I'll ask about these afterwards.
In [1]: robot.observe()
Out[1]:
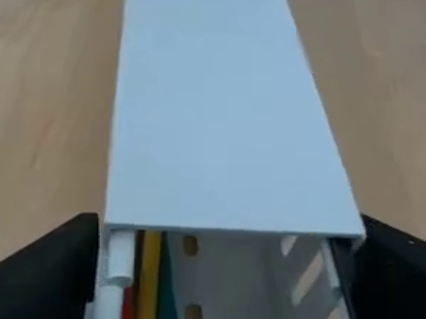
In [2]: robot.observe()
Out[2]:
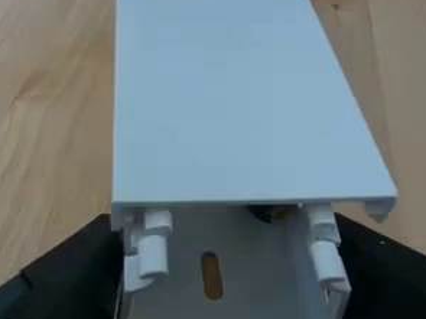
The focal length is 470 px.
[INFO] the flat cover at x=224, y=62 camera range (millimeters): 102
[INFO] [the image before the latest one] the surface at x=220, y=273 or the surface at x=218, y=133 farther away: surface at x=220, y=273
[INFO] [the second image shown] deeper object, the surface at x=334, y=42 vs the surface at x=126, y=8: surface at x=334, y=42
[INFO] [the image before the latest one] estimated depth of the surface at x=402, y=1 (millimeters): 273
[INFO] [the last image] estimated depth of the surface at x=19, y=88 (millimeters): 156
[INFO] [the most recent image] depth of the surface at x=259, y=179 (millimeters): 81
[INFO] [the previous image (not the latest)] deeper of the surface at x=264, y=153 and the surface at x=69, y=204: surface at x=69, y=204
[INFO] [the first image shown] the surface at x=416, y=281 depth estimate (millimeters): 82
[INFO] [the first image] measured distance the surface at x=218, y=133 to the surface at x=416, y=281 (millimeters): 48
